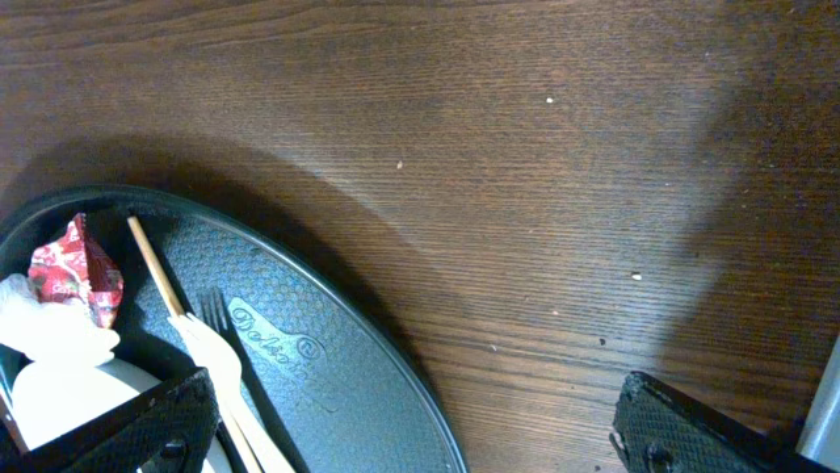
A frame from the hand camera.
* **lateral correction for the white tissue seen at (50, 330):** Left
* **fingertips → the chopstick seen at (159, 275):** 211 millimetres
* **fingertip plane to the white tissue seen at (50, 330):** 133 millimetres
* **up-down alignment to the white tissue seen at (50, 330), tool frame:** Down by 86 millimetres
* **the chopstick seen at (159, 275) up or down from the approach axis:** Down
